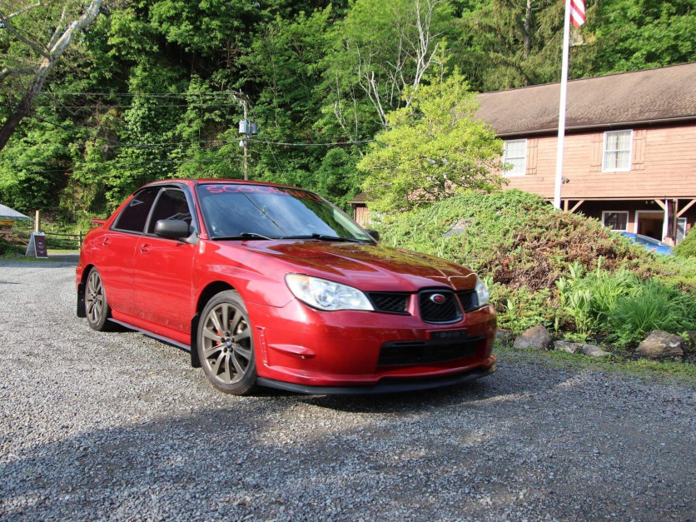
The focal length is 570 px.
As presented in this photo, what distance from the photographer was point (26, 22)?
21358 millimetres

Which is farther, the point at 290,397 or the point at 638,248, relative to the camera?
the point at 638,248

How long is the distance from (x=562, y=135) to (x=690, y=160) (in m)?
8.54

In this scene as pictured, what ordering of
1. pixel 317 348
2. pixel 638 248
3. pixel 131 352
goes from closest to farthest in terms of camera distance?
pixel 317 348, pixel 131 352, pixel 638 248

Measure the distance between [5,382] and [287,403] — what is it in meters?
2.19

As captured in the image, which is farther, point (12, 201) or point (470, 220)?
point (12, 201)

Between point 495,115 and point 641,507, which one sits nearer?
point 641,507

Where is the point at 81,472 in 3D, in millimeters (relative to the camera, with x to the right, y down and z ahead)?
(-1288, 1021, 2712)

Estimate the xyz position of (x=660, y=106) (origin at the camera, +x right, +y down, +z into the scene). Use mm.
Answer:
(12449, -6171, 22908)

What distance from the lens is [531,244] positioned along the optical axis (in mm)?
7894

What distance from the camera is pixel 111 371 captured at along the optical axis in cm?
457

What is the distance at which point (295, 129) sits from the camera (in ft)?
133

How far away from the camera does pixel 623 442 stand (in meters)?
3.28

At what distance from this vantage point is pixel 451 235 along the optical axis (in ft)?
28.9

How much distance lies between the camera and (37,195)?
3912cm

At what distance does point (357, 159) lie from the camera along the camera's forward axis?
35.6m

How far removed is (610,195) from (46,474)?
2490 cm

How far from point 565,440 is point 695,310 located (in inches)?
177

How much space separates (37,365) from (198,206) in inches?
75.0

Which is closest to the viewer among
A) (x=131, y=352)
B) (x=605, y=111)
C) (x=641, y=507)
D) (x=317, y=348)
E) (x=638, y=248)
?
(x=641, y=507)

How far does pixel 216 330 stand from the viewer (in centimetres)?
414

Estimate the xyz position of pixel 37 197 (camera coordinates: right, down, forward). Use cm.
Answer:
(-2169, -441, 3912)

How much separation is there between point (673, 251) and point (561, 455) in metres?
11.0
